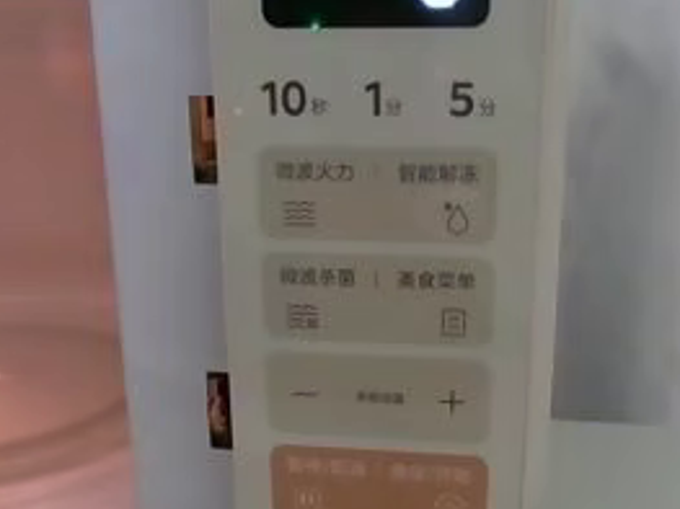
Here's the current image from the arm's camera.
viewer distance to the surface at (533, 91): 24 cm
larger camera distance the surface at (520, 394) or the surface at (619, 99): The surface at (619, 99)
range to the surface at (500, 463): 26 cm
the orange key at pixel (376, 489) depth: 27 cm
